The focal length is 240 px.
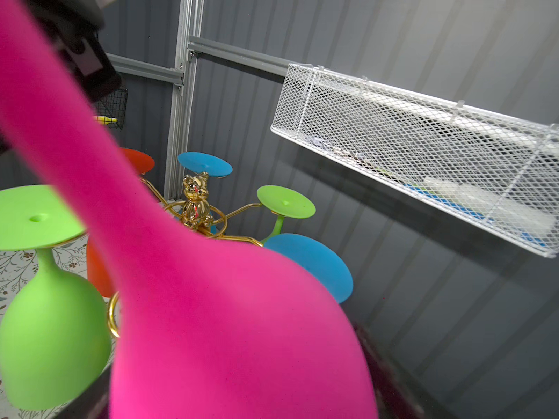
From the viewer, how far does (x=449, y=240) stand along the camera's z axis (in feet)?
1.39

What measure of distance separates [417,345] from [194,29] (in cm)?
89.3

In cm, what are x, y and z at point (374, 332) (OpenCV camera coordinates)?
(20.1, 24.9, 53.6)

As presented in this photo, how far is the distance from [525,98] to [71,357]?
585 millimetres

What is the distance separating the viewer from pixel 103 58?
0.10 metres

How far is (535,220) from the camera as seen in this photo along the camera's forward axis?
11.04 inches

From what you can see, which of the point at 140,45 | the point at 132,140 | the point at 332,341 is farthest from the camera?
the point at 132,140

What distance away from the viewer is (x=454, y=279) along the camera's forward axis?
1.419ft

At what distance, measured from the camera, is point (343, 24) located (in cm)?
44.0

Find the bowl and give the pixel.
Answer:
(225,326)

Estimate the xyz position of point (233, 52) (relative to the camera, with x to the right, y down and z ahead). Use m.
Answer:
(-0.117, -0.364, 0.564)

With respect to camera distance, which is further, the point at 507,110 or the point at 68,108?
the point at 507,110

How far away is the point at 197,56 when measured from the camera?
0.66 m

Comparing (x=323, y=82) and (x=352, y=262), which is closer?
(x=323, y=82)

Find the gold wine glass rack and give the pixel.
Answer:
[195, 203]

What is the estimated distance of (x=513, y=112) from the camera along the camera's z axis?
0.35 meters

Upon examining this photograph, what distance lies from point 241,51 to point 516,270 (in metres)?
0.65

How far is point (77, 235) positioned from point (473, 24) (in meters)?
0.53

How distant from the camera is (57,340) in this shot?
0.580ft
